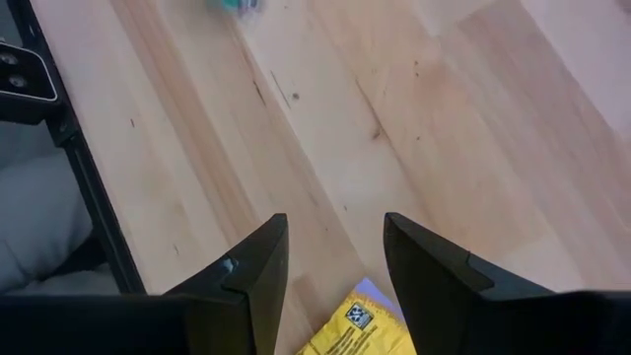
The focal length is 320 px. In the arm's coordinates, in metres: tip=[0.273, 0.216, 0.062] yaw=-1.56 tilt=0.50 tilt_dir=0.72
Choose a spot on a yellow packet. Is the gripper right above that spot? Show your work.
Yellow packet: at (365, 330)
Going straight down, the gripper lands at: (376, 211)
Error right in the picture ≈ -0.004 m
Error up in the picture ≈ -0.061 m
Picture right, in the arm's axes = (cos(yaw), sin(yaw)) = (cos(-1.56), sin(-1.56)) = (0.011, -1.000)
Picture up, in the arm's axes = (-sin(yaw), cos(yaw)) = (1.000, 0.011)
Move = error right * picture right + error up * picture up = -0.004 * (0.011, -1.000) + (-0.061) * (1.000, 0.011) = (-0.061, 0.003) m
Goal = tip + move = (0.273, 0.216) + (-0.061, 0.003) = (0.212, 0.219) m
Length of the move = sqrt((-0.061)^2 + 0.003^2) = 0.061 m
Lined up (within 0.02 m)? 0.061 >= 0.02, so no
